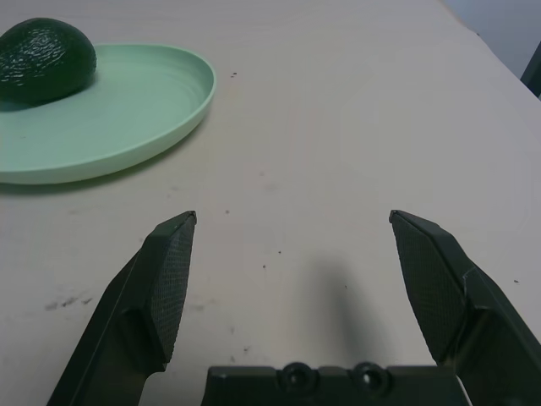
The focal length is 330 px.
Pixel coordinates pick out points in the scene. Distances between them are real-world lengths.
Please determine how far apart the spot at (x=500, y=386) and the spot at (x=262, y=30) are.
0.44 m
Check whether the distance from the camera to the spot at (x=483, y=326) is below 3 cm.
No
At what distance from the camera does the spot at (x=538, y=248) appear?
0.18 m
